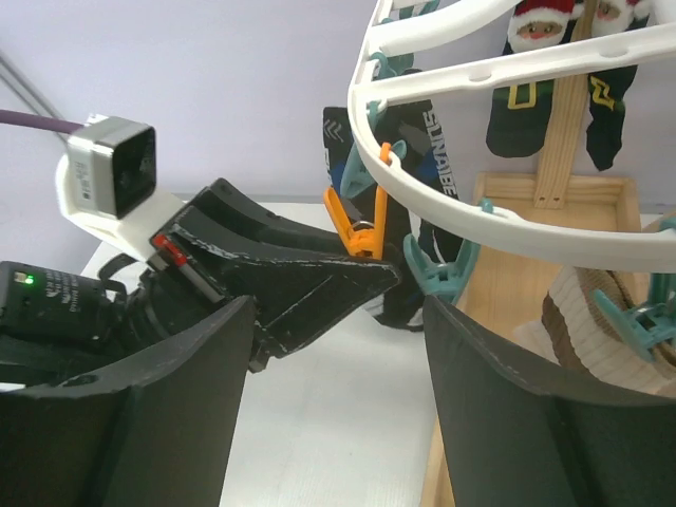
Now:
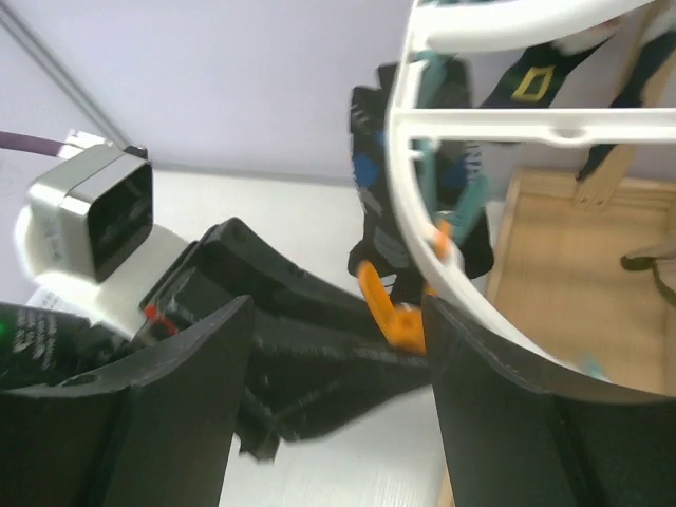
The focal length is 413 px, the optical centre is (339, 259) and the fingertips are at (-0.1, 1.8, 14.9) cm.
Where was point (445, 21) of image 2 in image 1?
[389, 34]
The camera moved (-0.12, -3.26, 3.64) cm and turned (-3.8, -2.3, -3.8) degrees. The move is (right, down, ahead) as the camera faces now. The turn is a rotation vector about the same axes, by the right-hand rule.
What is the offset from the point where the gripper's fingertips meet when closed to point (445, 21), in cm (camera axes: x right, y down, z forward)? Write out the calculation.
Match in image 1: (389, 34)
Lens distortion: small
Without the rotation = (389, 34) rotated by (3.8, 2.3, 3.8) degrees = (425, 0)
Disparity in y = 0 − 21 = -21 px
Pixels from centre = 0 − 259 = -259 px
Depth = (focal length × move down − pixels from centre × move ahead) ÷ disparity = (413 × (-3.26) − (-259) × 3.64) ÷ (-21) = (-1346.38 − (-942.76)) ÷ (-21) = -403.62 ÷ (-21) = 19.2 cm
Right of the camera = (x − centre x) × depth ÷ focal length = (445 − 339) × 19.2 ÷ 413 = 4.9 cm
Down from the camera = (y − centre y) × depth ÷ focal length = (21 − 259) × 19.2 ÷ 413 = -11.1 cm
Offset = (right, down, depth) − fingertips = (4.9, -11.1, 19.2) − (-0.1, 1.8, 14.9) = (5.0, -12.9, 4.3) cm
Between the fingers? no
